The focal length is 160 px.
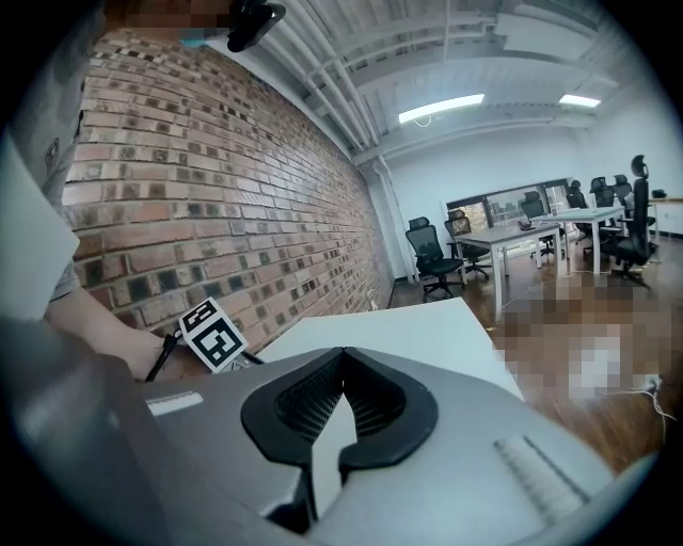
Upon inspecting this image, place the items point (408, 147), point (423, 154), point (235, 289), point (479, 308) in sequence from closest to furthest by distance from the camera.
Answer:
point (235, 289) → point (479, 308) → point (408, 147) → point (423, 154)

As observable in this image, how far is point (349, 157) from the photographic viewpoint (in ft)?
8.060

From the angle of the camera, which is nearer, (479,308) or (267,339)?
(267,339)

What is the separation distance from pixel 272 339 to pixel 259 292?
6.82 inches

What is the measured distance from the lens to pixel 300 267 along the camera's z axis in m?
0.751

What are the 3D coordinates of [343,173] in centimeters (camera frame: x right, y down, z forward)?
(-4.1, -117.6, 181.7)

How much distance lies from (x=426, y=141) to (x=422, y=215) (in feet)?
4.606

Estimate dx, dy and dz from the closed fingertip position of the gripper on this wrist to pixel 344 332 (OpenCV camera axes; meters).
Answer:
(0.000, 0.137, 0.348)

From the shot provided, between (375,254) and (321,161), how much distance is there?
1.372m

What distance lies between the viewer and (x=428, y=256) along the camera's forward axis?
2230 mm

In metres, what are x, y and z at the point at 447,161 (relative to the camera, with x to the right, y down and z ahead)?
(2.033, -2.145, 2.555)

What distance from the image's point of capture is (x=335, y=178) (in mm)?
1511

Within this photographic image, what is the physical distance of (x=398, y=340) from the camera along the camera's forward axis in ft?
1.108

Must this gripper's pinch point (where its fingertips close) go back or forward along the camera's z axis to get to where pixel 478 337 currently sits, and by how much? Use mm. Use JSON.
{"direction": "forward", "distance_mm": 139}

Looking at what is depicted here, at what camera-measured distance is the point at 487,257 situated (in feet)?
8.158

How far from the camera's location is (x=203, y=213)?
0.373 metres

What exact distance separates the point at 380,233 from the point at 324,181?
80.40 inches

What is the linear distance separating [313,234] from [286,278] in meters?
0.370

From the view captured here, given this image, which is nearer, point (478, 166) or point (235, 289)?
point (235, 289)

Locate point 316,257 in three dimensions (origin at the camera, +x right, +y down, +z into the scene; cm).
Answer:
(-16.9, -6.0, 89.3)

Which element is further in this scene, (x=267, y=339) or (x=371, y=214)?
(x=371, y=214)

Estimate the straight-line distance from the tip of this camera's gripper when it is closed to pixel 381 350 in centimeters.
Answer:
26.4

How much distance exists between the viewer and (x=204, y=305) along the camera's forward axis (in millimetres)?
185

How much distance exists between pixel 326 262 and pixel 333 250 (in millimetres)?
164

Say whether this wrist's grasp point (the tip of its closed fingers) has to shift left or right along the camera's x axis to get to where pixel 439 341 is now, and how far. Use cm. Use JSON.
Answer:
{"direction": "right", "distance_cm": 19.6}

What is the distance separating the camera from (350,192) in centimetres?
188.9

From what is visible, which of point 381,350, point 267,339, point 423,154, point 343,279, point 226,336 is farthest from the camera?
point 423,154
